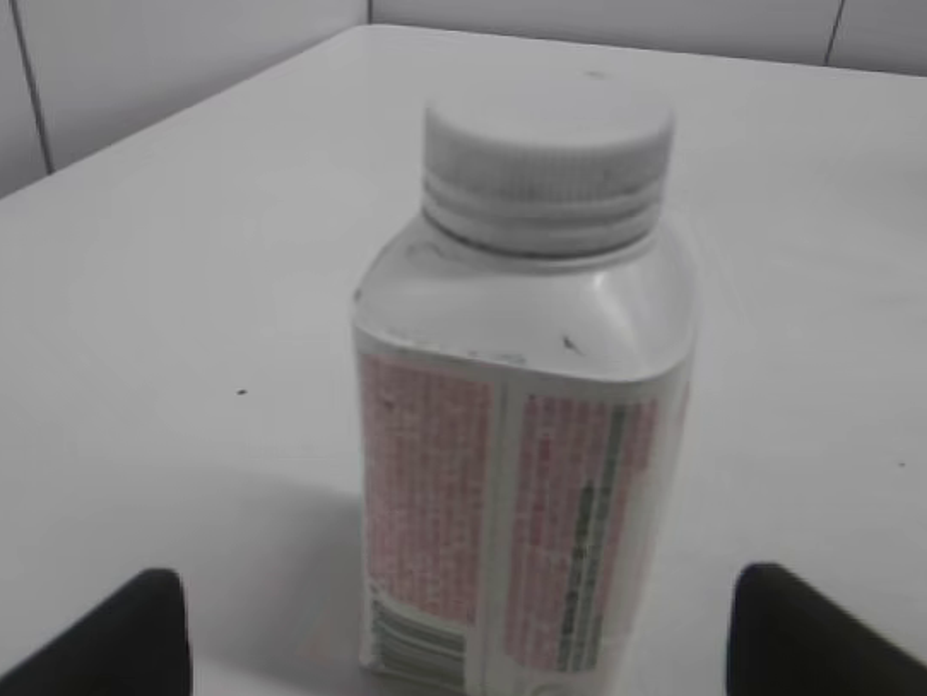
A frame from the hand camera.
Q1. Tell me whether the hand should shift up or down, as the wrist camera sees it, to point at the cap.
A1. up

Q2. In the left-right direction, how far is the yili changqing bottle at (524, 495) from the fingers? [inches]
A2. 0.5 inches to the right

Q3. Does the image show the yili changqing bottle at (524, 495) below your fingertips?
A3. no

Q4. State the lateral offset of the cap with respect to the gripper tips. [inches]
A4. 0.6 inches to the right

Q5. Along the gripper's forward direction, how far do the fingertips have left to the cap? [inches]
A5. 1.6 inches

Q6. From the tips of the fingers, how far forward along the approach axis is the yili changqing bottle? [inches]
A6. 1.4 inches

